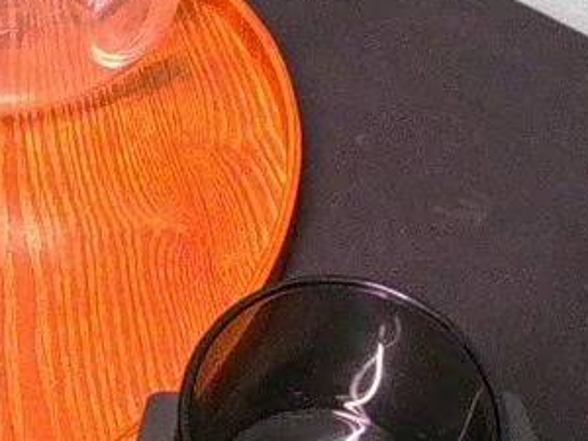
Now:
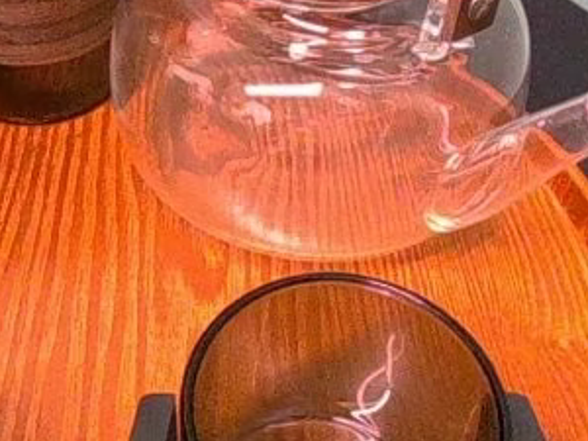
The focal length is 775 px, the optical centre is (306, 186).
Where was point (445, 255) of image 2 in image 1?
[136, 96]
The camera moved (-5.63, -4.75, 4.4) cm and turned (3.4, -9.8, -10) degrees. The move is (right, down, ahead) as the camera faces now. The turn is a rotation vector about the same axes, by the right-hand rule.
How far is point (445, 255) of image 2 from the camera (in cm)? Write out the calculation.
Match in image 1: (136, 96)
Lens distortion: small
Without the rotation = (136, 96) rotated by (-3.4, 9.8, 10) degrees = (285, 128)
Shift in x = 285 - 445 = -160 px
Pixels from centre = 285 - 306 = -21 px
Depth = (focal length * move right - pixels from centre * move ahead) / shift = (775 * (-5.63) - (-21) * 4.4) / (-160) = (-4363.25 - (-92.4)) / (-160) = -4270.85 / (-160) = 26.7 cm
